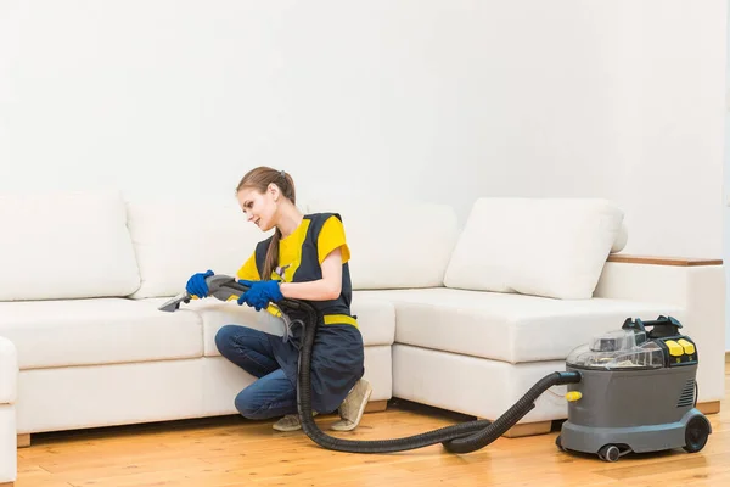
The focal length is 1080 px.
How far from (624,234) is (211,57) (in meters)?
1.86

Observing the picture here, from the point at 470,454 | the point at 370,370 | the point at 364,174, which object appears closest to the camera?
the point at 470,454

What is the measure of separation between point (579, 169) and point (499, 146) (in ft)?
1.65

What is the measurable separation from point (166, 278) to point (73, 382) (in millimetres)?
738

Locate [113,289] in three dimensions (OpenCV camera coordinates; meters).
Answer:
(-0.92, 0.17, 3.94)

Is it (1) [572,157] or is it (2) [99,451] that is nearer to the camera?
(2) [99,451]

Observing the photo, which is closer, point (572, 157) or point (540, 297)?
point (540, 297)

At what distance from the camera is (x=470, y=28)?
17.2ft

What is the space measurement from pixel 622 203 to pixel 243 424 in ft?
8.90

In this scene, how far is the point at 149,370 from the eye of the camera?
11.4ft

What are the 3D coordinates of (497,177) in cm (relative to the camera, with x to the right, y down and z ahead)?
(65, -33, 533)

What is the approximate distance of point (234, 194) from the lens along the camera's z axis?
464 cm

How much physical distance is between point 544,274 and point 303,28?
5.34ft

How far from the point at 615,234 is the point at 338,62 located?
155 cm

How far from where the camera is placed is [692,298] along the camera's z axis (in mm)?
3830

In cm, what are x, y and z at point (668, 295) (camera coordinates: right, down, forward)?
(109, 19, 387)

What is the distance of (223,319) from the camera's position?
11.8 ft

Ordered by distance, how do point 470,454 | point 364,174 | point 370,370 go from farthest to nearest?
point 364,174
point 370,370
point 470,454

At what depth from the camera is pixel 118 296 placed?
400 centimetres

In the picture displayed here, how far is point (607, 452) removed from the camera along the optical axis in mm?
3121

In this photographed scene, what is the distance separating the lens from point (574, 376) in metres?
3.17

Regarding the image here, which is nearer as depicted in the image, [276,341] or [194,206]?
[276,341]

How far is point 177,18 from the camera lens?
14.8 ft
